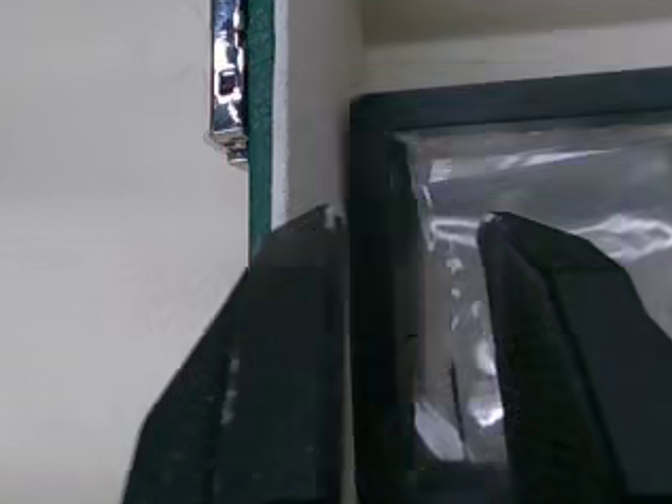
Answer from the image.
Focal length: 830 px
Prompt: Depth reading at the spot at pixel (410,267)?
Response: 5.0 inches.

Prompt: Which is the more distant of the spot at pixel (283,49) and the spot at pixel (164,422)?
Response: The spot at pixel (283,49).

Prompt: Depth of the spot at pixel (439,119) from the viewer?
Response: 4.9 inches.

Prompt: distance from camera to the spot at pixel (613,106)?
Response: 4.7 inches.

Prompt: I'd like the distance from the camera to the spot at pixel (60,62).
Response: 7.2 inches.

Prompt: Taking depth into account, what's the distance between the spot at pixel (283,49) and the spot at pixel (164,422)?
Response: 2.1 inches.

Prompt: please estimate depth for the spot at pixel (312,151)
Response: 4.5 inches.

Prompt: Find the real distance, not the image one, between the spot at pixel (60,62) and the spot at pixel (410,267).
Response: 4.0 inches.

